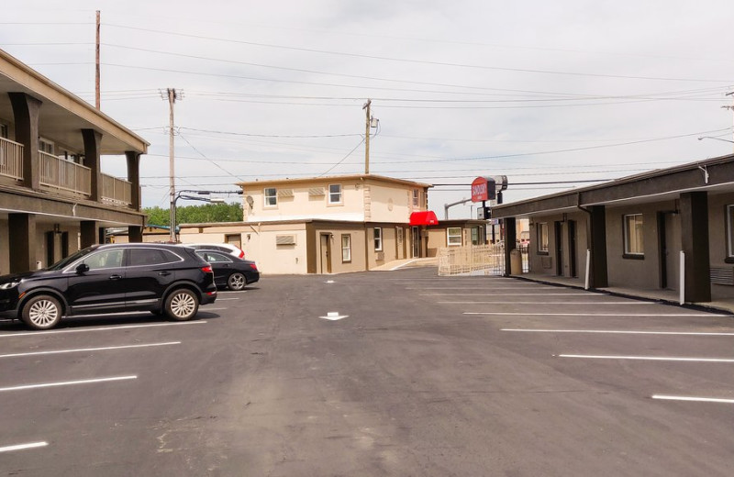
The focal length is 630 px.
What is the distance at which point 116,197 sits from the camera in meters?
23.7

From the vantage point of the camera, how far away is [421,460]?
16.3ft

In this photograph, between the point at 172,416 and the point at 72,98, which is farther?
the point at 72,98

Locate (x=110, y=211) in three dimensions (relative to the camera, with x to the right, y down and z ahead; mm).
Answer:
(-9008, -951, 21969)

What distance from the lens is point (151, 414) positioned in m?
6.43

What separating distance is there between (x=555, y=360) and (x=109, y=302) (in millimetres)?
9124

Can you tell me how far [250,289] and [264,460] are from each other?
19970 millimetres

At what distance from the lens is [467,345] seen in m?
10.4

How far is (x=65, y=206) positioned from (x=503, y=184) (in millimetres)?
36136

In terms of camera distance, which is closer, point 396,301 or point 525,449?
point 525,449

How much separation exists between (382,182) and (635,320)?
33.8 meters

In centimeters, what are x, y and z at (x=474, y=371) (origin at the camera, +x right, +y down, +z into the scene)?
(143, 177, 829)

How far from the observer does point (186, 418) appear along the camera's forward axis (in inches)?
245

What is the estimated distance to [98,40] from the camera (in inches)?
1419

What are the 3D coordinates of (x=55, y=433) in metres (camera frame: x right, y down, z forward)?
(-2.90, 1.82, 5.83)

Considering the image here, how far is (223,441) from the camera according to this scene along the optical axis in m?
5.47

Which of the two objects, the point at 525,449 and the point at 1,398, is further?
the point at 1,398

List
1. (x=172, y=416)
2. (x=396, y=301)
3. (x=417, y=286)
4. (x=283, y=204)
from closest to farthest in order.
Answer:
(x=172, y=416)
(x=396, y=301)
(x=417, y=286)
(x=283, y=204)

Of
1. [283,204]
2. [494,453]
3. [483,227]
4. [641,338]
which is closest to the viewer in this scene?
[494,453]

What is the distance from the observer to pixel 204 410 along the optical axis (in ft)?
21.5

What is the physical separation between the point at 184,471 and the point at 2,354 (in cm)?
696

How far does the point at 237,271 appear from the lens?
78.2 feet

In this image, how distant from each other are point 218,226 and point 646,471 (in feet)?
123
